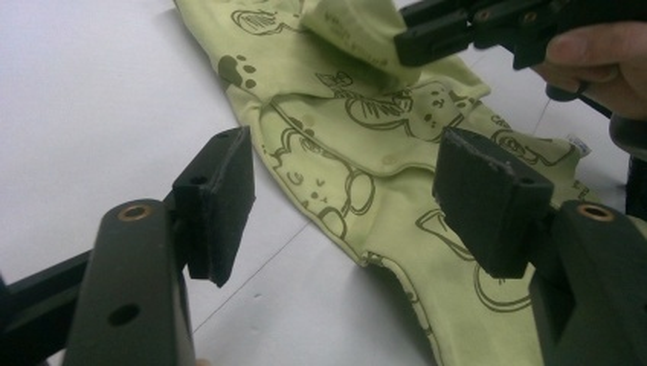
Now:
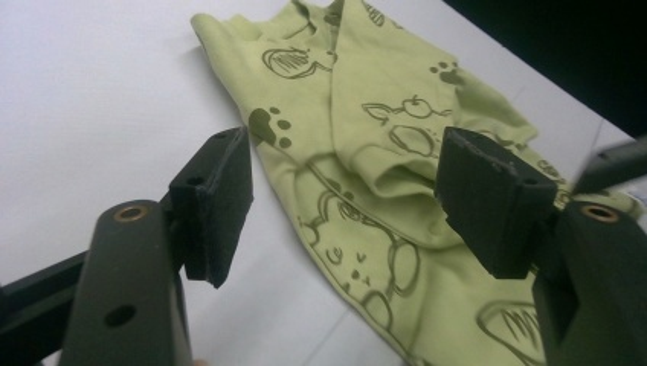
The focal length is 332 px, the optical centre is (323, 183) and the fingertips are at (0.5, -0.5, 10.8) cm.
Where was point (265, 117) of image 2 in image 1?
[232, 62]
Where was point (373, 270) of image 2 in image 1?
[330, 193]
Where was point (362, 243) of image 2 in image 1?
[322, 171]
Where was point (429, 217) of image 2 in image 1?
[384, 152]
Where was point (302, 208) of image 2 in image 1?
[267, 140]
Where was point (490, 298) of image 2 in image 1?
[431, 208]
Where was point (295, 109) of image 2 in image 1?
[261, 58]
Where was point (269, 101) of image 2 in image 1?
[236, 50]
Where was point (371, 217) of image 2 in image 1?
[331, 151]
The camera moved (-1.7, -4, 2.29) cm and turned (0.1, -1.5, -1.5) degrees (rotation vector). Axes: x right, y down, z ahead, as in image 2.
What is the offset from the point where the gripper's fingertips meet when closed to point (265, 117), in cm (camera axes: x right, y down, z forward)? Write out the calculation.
Same point in image 1: (232, 62)
Lens distortion: small
With the camera's turn undone = (232, 62) rotated by (-0.1, 1.5, 1.5) degrees = (244, 61)
Parallax in y = 61 - 117 = -56 px
Pixels from centre = 61 - 183 = -122 px
Depth = (focal length * move down - pixels from centre * move ahead) / parallax = (332 * (-4) - (-122) * 2.29) / (-56) = (-1328 - (-279.38)) / (-56) = -1048.62 / (-56) = 18.7 cm
Right of the camera = (x - centre x) * depth / focal length = (265 - 323) * 18.7 / 332 = -3.3 cm
Down from the camera = (y - centre y) * depth / focal length = (117 - 183) * 18.7 / 332 = -3.7 cm
Offset = (right, down, depth) - fingertips = (-3.3, -3.7, 18.7) - (0.5, -0.5, 10.8) = (-3.8, -3.2, 7.9) cm
Between the fingers? no
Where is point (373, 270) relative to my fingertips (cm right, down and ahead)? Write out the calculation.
Same point in image 1: (330, 193)
Lens distortion: small
With the camera's turn undone = (330, 193) rotated by (-0.1, 1.5, 1.5) degrees = (338, 194)
Parallax in y = 194 - 270 = -76 px
Pixels from centre = 194 - 183 = 11 px
Depth = (focal length * move down - pixels from centre * move ahead) / parallax = (332 * (-4) - 11 * 2.29) / (-76) = (-1328 - 25.19) / (-76) = -1353.19 / (-76) = 17.8 cm
Right of the camera = (x - centre x) * depth / focal length = (373 - 323) * 17.8 / 332 = 2.7 cm
Down from the camera = (y - centre y) * depth / focal length = (270 - 183) * 17.8 / 332 = 4.7 cm
Offset = (right, down, depth) - fingertips = (2.7, 4.7, 17.8) - (0.5, -0.5, 10.8) = (2.2, 5.2, 7.0) cm
Between the fingers? no
